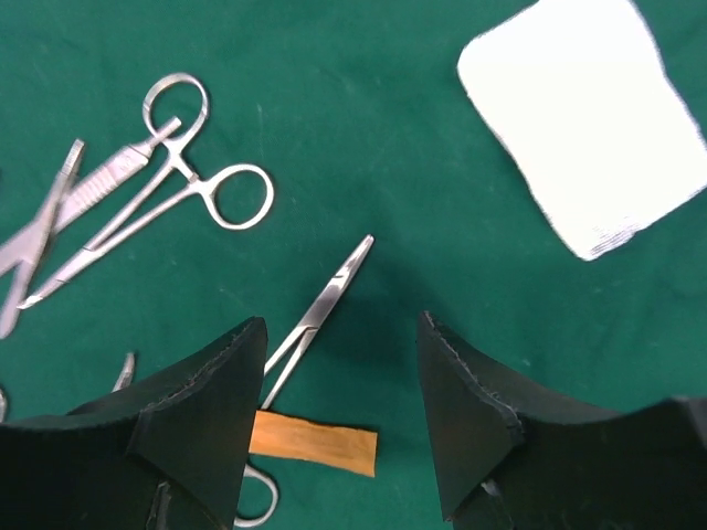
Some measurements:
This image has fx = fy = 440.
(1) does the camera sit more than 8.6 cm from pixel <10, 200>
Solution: Yep
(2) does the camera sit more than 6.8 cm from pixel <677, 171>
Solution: Yep
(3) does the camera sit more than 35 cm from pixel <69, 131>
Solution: Nope
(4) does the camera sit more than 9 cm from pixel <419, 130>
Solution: Yep
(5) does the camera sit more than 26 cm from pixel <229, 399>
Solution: Nope
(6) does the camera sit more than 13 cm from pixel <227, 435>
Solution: Nope
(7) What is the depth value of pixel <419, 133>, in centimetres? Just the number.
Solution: 15.7
